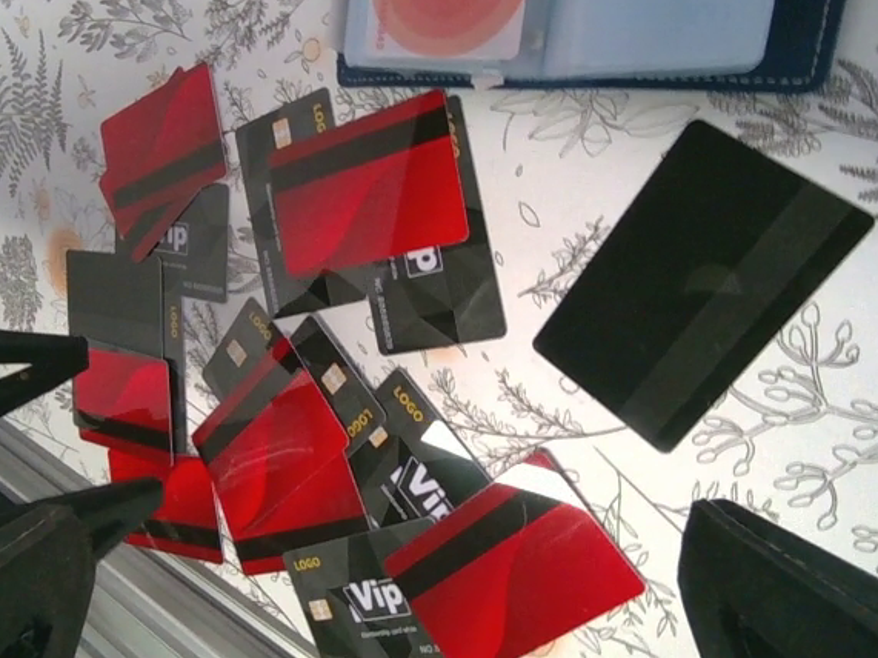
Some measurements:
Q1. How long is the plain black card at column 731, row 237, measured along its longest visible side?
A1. 84 mm

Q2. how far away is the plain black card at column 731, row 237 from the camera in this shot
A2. 184 mm

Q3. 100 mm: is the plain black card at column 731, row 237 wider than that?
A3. no

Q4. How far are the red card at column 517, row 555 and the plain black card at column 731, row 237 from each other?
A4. 125 mm

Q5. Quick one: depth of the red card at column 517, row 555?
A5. 228 mm

